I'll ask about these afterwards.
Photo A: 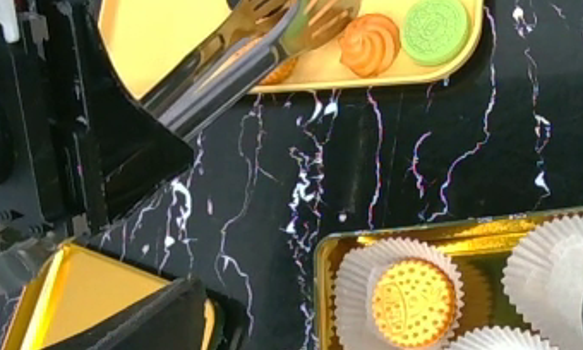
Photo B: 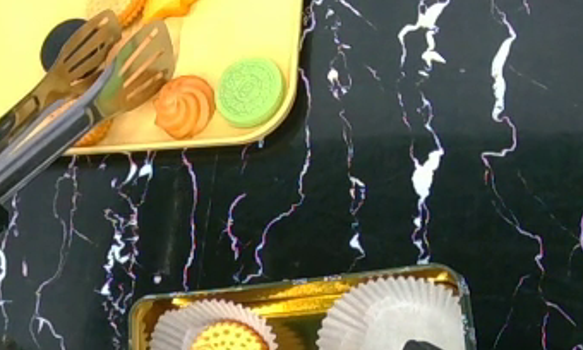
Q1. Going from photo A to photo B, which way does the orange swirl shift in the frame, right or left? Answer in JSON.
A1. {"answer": "left"}

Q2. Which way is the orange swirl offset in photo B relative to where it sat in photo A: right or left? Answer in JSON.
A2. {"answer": "left"}

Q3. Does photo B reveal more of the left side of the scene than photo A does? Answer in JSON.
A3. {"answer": "no"}

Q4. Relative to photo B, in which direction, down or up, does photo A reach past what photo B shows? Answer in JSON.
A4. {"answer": "down"}

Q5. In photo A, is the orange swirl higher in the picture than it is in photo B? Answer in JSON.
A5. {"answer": "yes"}

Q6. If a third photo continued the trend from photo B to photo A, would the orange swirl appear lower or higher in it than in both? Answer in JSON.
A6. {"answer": "higher"}

